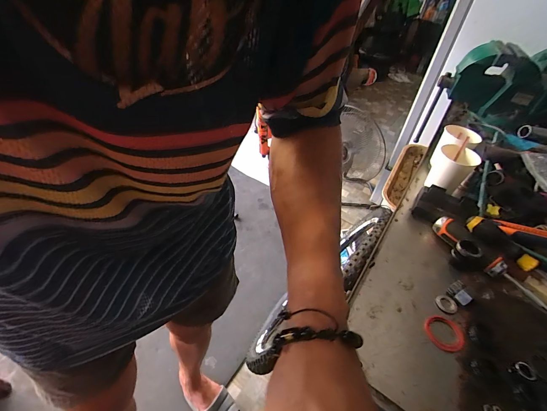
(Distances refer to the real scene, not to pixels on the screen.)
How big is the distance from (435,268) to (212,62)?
431 millimetres

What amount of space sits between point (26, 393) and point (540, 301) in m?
1.468

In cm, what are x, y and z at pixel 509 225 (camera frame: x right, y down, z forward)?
(39.3, 3.3, 45.9)

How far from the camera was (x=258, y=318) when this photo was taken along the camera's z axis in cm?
125.5

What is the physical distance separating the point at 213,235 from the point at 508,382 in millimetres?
412

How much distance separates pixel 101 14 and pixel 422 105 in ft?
4.911

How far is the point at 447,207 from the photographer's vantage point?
497mm

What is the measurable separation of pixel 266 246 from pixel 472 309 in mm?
1184

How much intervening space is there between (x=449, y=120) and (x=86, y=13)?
916 millimetres

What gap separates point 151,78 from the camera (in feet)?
0.574

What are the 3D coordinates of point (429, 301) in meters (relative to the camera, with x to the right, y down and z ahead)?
(0.224, 0.137, 0.396)

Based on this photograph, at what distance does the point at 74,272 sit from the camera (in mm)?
269

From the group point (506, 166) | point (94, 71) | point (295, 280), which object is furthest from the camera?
point (506, 166)

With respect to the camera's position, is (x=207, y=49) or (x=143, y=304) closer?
(x=207, y=49)

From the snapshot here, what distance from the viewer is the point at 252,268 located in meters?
1.435

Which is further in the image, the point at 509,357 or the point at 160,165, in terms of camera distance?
the point at 509,357

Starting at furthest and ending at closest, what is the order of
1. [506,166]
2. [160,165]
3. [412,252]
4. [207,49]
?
[506,166]
[412,252]
[160,165]
[207,49]

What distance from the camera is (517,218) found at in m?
0.503

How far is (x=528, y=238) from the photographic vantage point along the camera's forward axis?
0.445 metres

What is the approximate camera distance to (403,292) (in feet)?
1.316

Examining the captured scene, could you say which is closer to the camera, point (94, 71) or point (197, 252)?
point (94, 71)

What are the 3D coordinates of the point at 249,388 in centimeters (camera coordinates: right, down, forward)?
(-9.2, 69.4, 104.7)

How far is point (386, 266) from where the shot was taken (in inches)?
17.05
